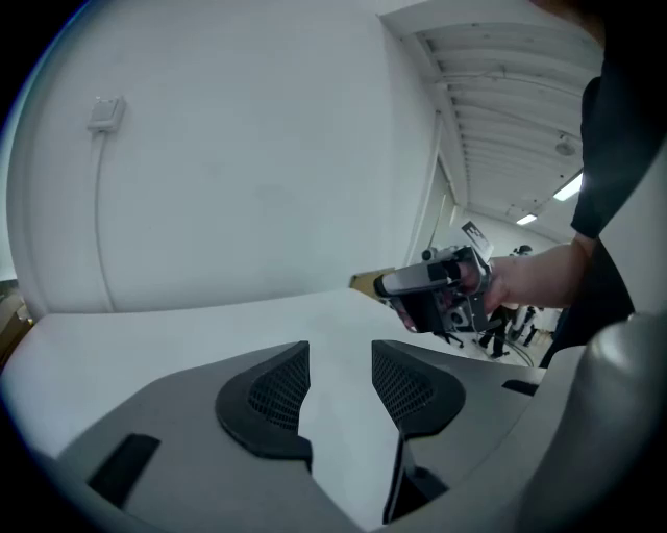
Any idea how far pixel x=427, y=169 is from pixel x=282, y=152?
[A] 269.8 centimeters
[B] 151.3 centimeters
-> [B] 151.3 centimeters
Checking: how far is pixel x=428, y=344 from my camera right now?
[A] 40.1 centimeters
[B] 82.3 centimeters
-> [A] 40.1 centimeters
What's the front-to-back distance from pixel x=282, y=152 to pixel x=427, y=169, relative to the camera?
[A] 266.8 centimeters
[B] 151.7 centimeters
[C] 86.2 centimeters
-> [C] 86.2 centimeters
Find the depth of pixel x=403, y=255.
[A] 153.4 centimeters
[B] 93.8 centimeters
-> [A] 153.4 centimeters
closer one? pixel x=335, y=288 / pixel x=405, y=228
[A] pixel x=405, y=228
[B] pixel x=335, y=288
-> [B] pixel x=335, y=288
